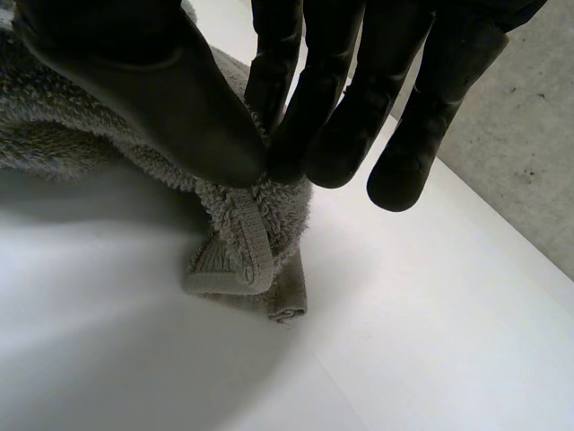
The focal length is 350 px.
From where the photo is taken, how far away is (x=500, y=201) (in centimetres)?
58.1

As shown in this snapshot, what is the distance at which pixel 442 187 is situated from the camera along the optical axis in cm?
52.8

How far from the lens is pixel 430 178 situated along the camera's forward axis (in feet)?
1.74

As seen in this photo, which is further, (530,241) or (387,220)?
(530,241)

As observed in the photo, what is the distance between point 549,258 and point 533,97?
250 mm

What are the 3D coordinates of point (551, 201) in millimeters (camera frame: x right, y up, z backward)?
(411, 17, -538)

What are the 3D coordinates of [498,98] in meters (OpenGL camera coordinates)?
(0.345, 0.184, -0.564)

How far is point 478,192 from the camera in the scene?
600 millimetres

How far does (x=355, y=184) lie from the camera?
15.03 inches

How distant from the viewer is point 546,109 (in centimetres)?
52.6

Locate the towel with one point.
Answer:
[247,248]

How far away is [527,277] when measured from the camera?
1.494 ft

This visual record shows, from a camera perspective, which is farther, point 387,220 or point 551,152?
point 551,152

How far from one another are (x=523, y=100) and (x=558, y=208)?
0.17 meters

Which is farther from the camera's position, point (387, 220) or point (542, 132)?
point (542, 132)

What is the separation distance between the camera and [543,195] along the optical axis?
544 millimetres

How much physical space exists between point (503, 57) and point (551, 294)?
0.36 m

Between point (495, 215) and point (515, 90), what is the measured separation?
198 millimetres
